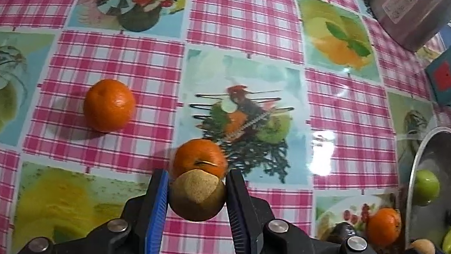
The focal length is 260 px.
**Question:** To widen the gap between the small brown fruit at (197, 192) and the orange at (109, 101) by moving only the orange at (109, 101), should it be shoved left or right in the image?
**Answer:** left

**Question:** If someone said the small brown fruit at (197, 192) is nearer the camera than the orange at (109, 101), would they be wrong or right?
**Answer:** right

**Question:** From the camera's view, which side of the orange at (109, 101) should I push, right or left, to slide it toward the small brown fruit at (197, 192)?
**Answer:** left

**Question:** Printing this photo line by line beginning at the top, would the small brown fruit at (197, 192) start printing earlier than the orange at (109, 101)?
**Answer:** no

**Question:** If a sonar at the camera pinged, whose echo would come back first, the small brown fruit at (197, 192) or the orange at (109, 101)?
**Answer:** the small brown fruit

